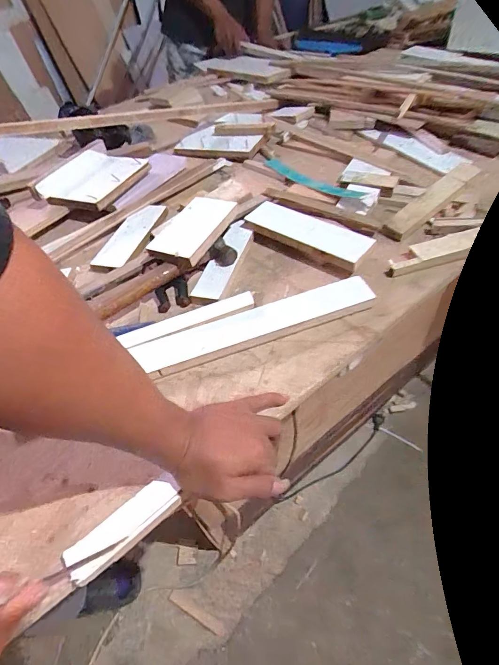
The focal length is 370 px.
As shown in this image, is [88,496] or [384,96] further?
[384,96]

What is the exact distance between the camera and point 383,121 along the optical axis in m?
0.809

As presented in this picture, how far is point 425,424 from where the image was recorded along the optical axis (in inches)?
44.43

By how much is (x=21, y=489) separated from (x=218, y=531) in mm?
589

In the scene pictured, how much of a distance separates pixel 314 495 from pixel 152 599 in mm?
493

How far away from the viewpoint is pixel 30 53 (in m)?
2.054

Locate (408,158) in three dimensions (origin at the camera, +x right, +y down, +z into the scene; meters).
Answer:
(0.321, -0.352, 0.740)

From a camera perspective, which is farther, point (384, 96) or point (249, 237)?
point (384, 96)

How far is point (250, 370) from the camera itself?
1.535ft

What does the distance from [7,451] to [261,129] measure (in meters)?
0.770

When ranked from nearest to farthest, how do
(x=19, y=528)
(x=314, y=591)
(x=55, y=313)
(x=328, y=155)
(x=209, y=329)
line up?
1. (x=55, y=313)
2. (x=19, y=528)
3. (x=209, y=329)
4. (x=328, y=155)
5. (x=314, y=591)

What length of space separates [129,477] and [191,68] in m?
1.447

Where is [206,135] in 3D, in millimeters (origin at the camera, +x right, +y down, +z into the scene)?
(-100, -456, 851)

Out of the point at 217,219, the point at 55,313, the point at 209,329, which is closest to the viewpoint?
the point at 55,313

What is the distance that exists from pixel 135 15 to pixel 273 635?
9.544 feet

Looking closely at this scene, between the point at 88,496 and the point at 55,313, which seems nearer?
the point at 55,313

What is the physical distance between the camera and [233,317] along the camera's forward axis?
0.498m

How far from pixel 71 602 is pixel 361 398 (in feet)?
2.890

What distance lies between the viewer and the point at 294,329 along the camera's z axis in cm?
48.9

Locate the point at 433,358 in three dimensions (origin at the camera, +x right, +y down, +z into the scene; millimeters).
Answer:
(586, 81, 1167)

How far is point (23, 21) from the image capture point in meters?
1.978

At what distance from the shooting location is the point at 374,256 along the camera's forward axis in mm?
579

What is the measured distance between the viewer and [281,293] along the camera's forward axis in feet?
1.809
